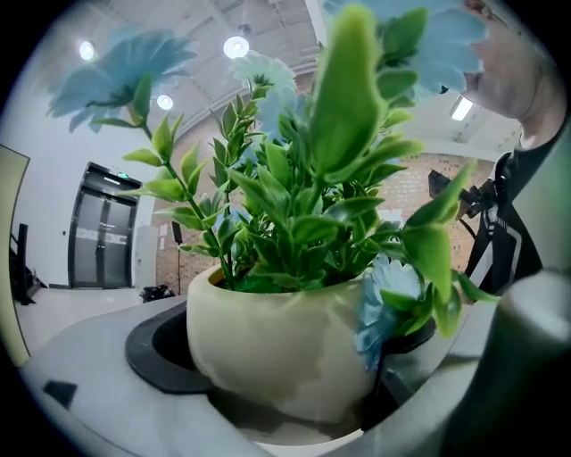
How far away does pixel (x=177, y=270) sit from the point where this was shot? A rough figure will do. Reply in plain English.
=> 2.4m from the camera.
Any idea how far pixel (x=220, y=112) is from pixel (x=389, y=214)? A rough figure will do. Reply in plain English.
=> Roughly 5.0m.
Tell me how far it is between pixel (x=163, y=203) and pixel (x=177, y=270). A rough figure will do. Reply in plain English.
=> Roughly 2.2m.
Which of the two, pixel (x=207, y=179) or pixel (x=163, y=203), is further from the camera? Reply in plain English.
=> Pixel (x=163, y=203) is more distant.
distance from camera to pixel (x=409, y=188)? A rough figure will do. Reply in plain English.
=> The depth is 1.4m.
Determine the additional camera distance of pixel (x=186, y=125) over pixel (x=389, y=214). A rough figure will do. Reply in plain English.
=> Around 2.3m, I think.
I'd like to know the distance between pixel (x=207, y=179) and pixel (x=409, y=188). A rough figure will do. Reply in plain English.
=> Around 3.5m, point to point.
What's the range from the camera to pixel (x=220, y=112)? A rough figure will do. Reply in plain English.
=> The camera is 3.1m from pixel (x=220, y=112).
